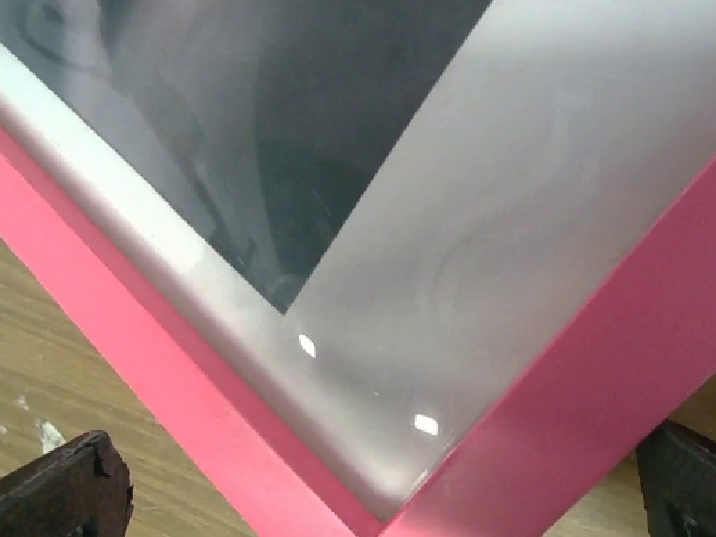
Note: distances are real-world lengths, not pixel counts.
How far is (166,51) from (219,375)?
3.14 inches

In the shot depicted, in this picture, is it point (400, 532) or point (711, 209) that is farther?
point (400, 532)

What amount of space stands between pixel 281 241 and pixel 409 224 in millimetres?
32

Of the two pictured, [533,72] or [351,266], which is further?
[351,266]

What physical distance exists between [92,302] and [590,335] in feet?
0.387

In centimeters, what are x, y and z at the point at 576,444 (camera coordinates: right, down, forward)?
(3.5, 2.8, 8.4)

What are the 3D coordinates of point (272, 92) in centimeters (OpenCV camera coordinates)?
(-1.9, -3.9, 12.2)

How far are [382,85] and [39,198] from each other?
9.8 centimetres

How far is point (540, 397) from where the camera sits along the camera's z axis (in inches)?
3.37

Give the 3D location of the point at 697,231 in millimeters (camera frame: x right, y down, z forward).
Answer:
(47, -5, 72)

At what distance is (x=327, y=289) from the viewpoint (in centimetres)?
12.1

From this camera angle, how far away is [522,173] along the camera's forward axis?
0.324 feet

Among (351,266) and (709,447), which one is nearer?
(709,447)

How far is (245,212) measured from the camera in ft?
0.423

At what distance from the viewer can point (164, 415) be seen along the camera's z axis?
131 millimetres

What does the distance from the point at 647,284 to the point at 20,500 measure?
8.9 cm

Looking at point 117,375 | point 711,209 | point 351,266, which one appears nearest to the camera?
point 711,209

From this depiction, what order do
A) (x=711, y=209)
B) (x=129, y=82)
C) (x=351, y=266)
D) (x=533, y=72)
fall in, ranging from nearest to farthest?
(x=711, y=209), (x=533, y=72), (x=351, y=266), (x=129, y=82)

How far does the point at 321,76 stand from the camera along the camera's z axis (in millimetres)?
116

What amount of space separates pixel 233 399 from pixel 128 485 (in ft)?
0.097

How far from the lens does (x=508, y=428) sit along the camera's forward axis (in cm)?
8.9

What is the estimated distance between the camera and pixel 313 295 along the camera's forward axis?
0.404 feet

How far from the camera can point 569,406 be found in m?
0.084
